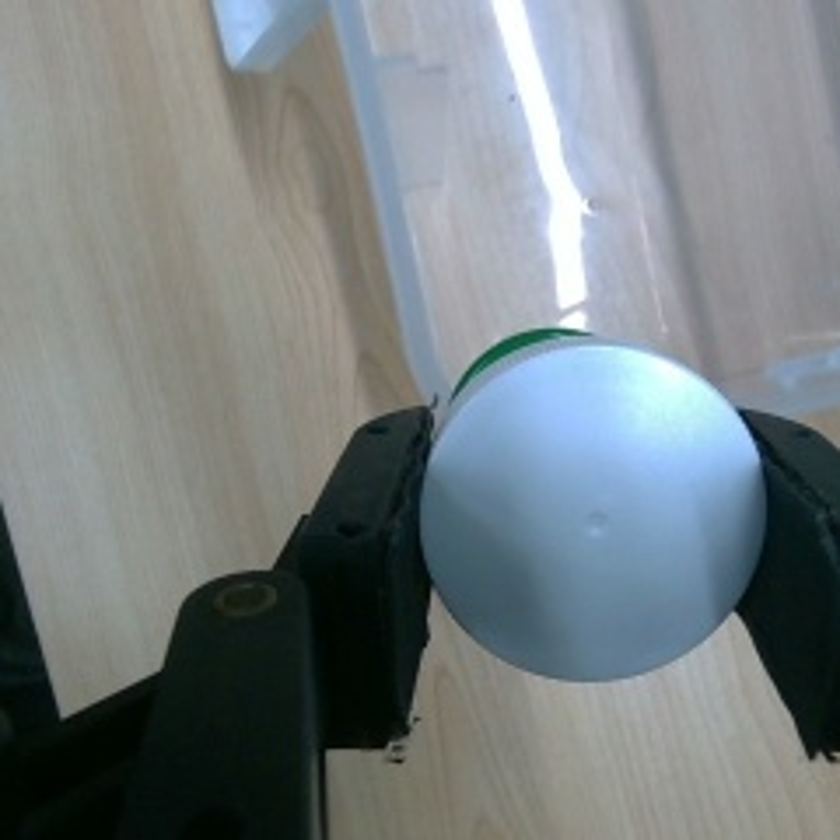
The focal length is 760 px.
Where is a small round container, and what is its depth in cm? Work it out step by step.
Position in the image: (593, 495)
Edges: (427, 470), (756, 552)
Size in pixels = √((756 − 427)² + (552 − 470)²) = 339 px
True size ≈ 3.9 cm
Distance = focal length × true size / size in pixels = 760 × 3.9 / 339 = 8.7 cm
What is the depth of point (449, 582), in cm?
8.7
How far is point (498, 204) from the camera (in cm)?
27.4
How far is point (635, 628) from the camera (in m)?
0.087
